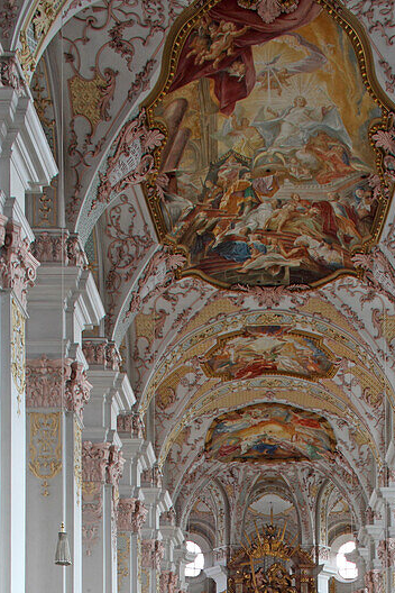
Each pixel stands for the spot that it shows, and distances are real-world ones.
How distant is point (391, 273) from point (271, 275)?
11.7ft

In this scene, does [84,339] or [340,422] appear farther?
[340,422]

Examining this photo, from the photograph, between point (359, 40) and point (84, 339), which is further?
point (84, 339)

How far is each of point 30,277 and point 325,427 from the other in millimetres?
27423

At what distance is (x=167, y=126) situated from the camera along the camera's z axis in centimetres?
2023

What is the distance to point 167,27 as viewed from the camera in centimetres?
1780

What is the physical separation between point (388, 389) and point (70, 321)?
1204 cm

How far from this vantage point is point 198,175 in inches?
877

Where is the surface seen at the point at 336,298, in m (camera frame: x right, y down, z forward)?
(2.84, 0.03, 27.67)

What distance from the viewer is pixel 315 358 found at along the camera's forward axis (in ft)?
109

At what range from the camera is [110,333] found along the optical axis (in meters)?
22.6

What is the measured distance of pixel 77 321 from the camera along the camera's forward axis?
60.2 feet

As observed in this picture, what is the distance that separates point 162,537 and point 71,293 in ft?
70.6

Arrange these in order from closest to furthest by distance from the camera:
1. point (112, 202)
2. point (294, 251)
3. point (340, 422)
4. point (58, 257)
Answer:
point (58, 257), point (112, 202), point (294, 251), point (340, 422)

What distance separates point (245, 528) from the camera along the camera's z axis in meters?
52.3

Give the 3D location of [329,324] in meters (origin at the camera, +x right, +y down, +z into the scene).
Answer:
(2.85, 0.59, 29.10)

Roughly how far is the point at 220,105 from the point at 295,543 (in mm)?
34059

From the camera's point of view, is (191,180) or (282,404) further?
(282,404)

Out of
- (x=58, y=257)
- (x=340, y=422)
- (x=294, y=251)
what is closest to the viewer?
(x=58, y=257)

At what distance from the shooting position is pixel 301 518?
5184 cm

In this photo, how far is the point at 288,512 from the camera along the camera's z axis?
5244 cm

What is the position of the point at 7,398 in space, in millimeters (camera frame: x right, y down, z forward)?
(-1797, 964, 12863)

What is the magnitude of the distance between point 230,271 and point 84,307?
8191mm
